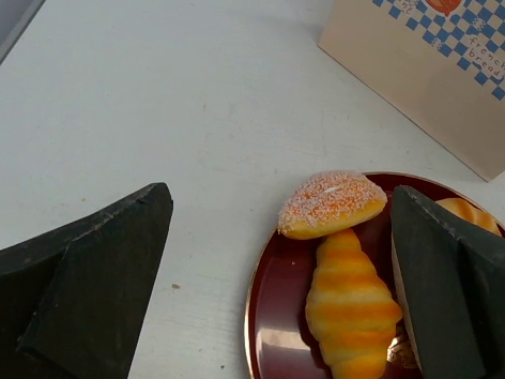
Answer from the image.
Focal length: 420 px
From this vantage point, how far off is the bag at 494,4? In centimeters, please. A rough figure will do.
38cm

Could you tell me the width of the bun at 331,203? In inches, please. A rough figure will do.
2in

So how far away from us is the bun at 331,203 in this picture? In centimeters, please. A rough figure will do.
36cm

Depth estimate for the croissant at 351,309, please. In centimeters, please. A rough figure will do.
34cm

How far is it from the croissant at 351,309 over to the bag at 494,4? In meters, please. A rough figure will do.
0.30m

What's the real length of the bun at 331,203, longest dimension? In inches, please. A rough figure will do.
4in

